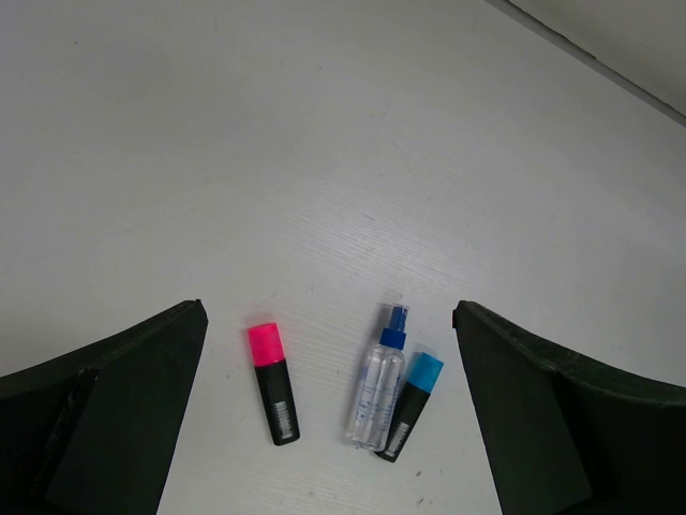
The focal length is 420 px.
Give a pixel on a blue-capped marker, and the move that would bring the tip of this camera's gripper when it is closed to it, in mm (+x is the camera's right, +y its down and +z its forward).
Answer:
[413,402], offset (69, 115, 245)

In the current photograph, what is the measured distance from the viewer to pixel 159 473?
4.48 inches

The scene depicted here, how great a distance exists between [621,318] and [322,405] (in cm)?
36.6

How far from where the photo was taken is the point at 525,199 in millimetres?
455

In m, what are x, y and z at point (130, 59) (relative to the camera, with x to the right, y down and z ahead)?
(-0.181, -0.171, 0.348)

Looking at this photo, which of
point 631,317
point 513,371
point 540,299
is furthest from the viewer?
point 631,317

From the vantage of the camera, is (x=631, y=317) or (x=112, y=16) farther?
(x=631, y=317)

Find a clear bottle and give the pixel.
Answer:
(381, 392)

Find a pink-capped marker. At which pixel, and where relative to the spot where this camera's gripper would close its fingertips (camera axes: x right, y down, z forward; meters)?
(273,387), offset (-0.056, 0.090, 0.208)

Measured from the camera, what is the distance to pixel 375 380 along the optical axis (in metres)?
0.383

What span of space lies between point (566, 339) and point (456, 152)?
24.1 centimetres

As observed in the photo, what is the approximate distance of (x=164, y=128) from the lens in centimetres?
35.3

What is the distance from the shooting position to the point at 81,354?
95mm

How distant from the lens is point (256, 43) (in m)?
0.378

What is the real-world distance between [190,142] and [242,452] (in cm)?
27.2

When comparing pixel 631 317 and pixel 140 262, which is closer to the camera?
pixel 140 262

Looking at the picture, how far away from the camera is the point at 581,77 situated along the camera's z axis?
0.484 m

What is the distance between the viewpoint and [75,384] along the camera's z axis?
0.079m

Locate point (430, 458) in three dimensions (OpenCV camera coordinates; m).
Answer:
(0.083, 0.193, 0.412)

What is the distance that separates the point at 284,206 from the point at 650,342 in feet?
1.514
